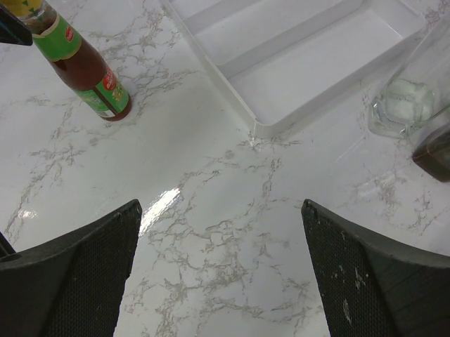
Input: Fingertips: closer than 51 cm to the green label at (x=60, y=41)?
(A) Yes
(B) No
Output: (A) Yes
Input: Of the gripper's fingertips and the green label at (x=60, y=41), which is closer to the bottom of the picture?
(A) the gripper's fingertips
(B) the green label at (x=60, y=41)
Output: (A) the gripper's fingertips
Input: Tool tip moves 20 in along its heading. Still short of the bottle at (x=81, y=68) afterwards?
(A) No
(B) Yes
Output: (A) No
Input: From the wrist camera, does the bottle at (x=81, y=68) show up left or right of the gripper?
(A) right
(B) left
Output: (B) left
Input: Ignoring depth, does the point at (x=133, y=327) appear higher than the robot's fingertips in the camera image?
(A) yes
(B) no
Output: (B) no
